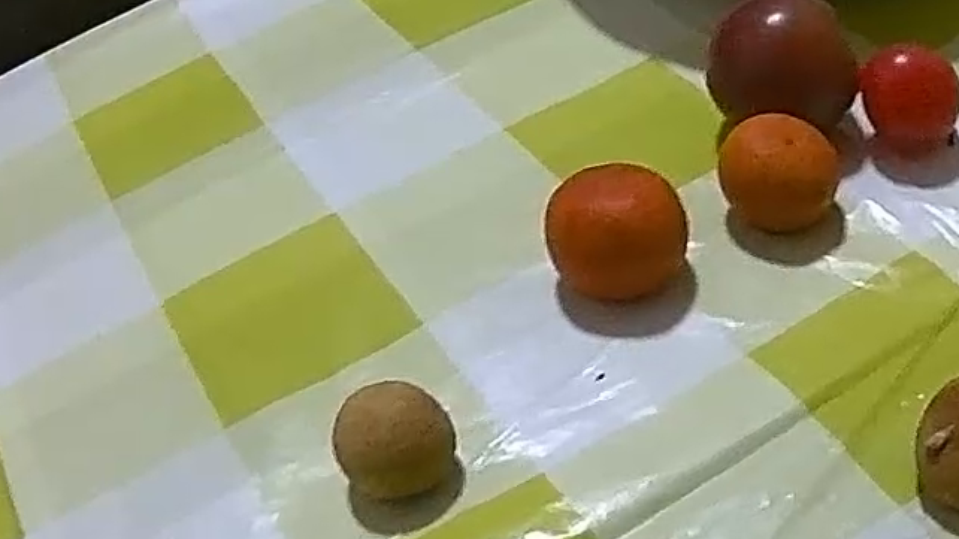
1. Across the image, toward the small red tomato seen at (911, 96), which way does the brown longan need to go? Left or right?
right
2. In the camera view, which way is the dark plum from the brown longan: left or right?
right
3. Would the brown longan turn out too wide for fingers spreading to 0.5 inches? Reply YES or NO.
YES
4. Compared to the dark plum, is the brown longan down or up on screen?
down
